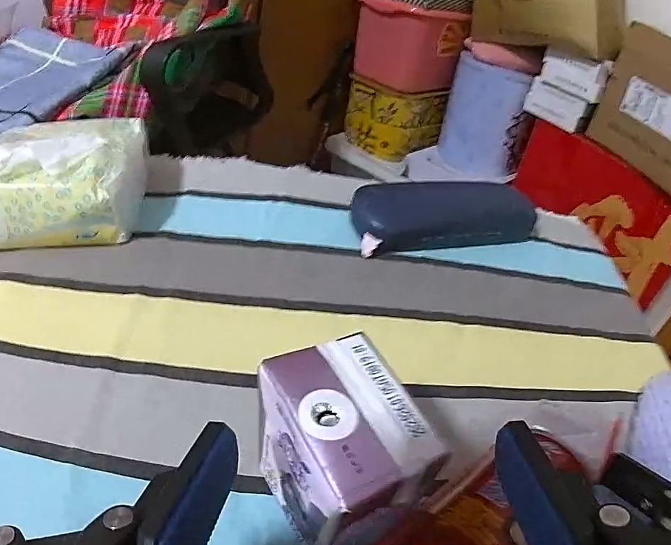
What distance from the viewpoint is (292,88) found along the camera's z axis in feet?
3.058

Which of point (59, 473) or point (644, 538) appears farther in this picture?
point (59, 473)

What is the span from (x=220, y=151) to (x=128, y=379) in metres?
0.641

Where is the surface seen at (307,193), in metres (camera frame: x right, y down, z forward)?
(-0.021, -0.058, 0.319)

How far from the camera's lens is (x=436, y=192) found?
29.9cm

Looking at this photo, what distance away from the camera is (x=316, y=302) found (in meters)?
0.241

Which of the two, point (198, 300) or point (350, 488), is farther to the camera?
point (198, 300)

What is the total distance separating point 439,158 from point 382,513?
92.9 centimetres

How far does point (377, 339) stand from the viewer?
226 millimetres

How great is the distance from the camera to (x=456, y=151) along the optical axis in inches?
36.31

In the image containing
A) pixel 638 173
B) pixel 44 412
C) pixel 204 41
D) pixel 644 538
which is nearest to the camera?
pixel 644 538

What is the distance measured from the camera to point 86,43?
1.894ft

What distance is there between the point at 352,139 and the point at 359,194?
799mm

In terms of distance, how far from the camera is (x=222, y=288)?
23.8 centimetres

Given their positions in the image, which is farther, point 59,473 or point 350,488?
point 59,473

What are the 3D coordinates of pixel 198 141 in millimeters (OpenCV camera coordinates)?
(-216, -208, 649)

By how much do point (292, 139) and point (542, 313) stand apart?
0.874m

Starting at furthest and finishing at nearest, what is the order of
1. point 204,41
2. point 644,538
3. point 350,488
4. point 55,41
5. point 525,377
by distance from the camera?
1. point 55,41
2. point 204,41
3. point 525,377
4. point 350,488
5. point 644,538

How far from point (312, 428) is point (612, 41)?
2.787 ft

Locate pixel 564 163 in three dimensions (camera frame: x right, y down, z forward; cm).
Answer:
(44.5, -22.5, 76.6)

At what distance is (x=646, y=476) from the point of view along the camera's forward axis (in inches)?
5.47

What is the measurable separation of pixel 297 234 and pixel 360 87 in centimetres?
78.6

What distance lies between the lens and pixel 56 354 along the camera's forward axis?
0.187 metres
